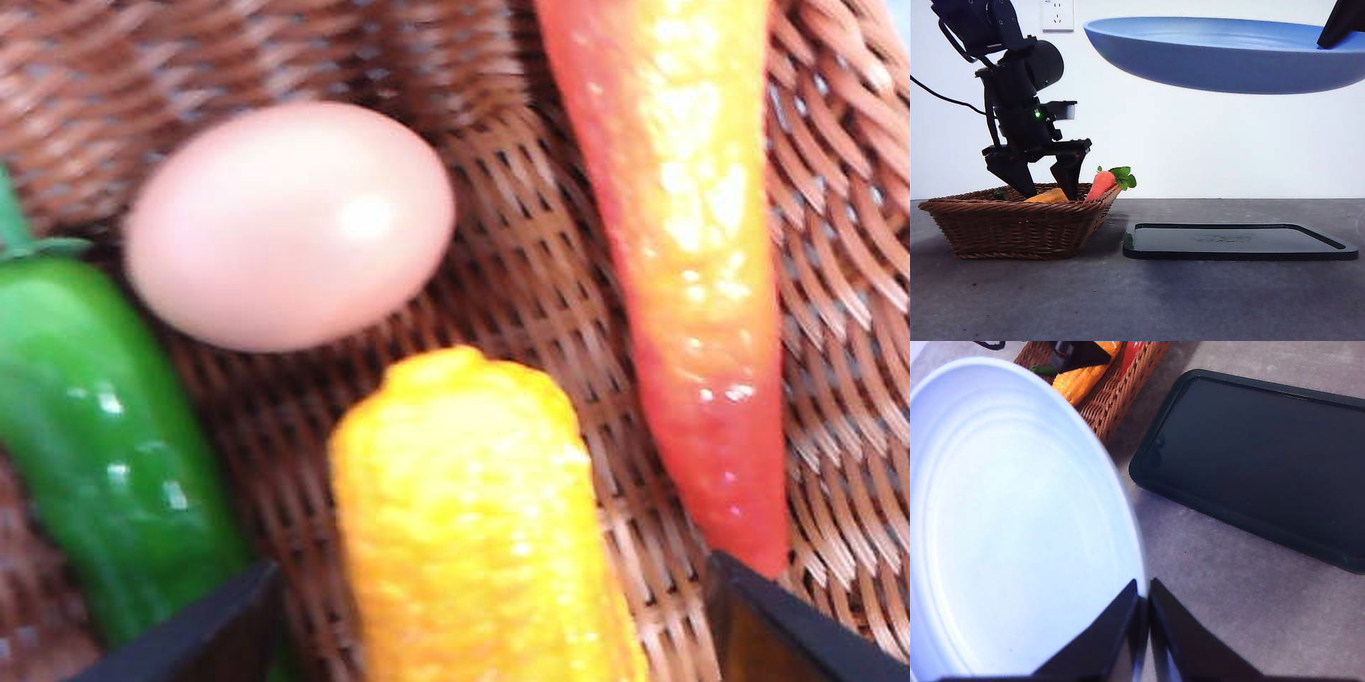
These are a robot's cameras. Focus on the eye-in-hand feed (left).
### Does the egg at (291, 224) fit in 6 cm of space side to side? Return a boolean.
true

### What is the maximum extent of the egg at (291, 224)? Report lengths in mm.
~61 mm

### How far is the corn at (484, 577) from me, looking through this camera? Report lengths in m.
~0.113 m

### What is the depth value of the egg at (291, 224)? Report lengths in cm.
~13.0 cm

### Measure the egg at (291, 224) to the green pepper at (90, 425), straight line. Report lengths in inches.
~1.9 in

